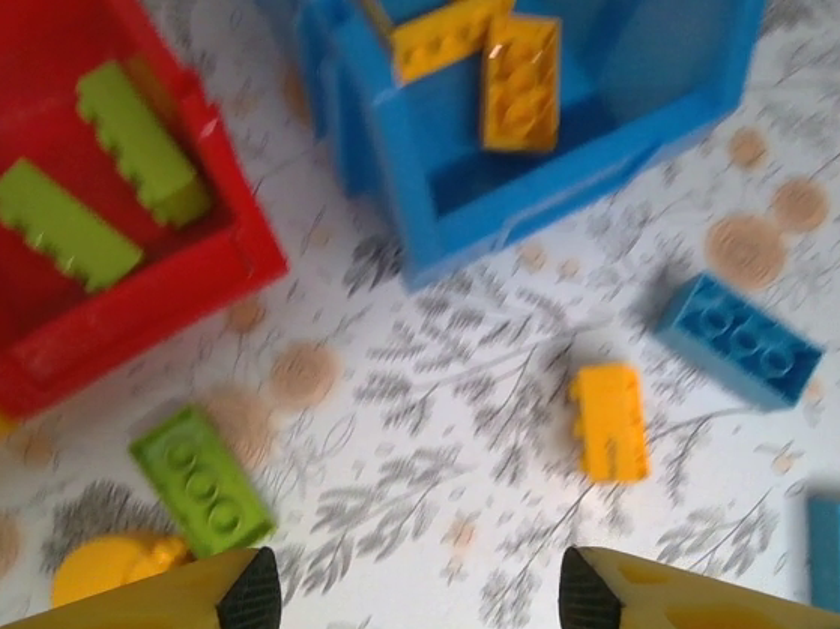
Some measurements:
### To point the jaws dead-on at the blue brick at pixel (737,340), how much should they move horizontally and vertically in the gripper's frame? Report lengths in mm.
right: 145 mm, then down: 33 mm

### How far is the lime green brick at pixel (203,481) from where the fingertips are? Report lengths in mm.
170 mm

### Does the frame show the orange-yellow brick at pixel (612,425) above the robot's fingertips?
yes

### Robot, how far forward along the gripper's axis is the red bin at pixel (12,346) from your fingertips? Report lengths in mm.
119 mm

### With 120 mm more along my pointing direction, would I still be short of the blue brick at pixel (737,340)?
yes

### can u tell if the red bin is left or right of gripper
left

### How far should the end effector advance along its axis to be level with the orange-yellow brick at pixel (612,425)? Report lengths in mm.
129 mm

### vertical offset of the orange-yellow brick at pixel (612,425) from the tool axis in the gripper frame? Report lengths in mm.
down: 53 mm

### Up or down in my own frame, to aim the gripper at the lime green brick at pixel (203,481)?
down

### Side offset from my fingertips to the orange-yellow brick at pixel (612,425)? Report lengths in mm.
right: 79 mm

